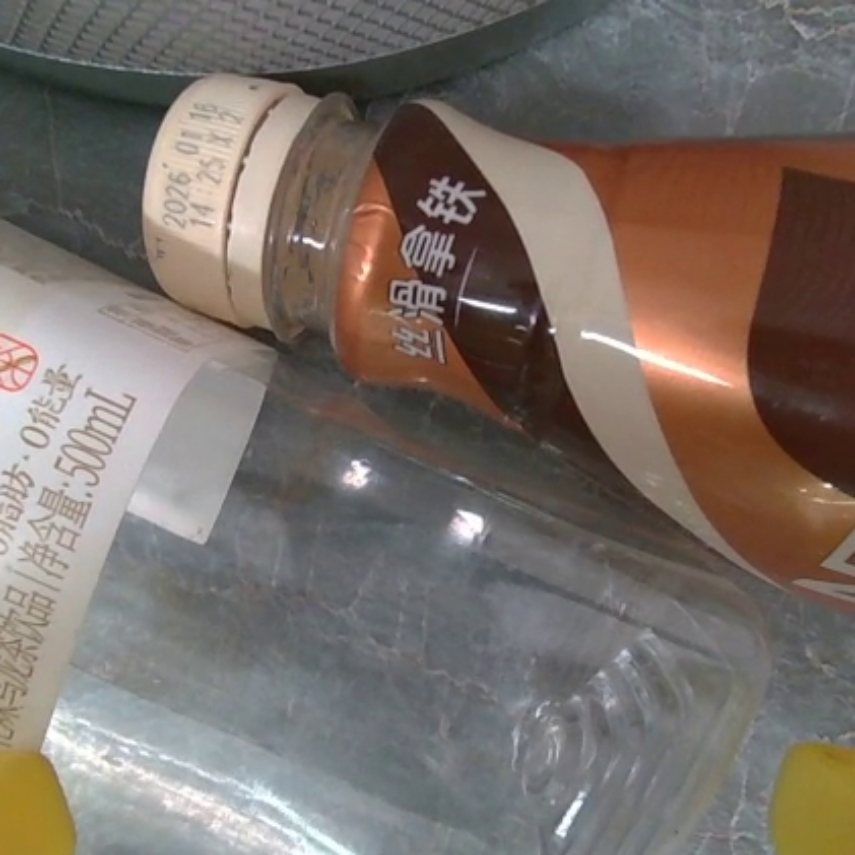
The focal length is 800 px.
### Say whether the arm needs to shift left or right to align with the brown-labelled bottle near (726, 305).
right

### Which direction along the image's vertical axis must the gripper shift to point at the brown-labelled bottle near (726, 305)?
up

### How much further along its pointing direction must the tool tip go to reach the level of the brown-labelled bottle near (726, 305) in inches? Number only.
0.4

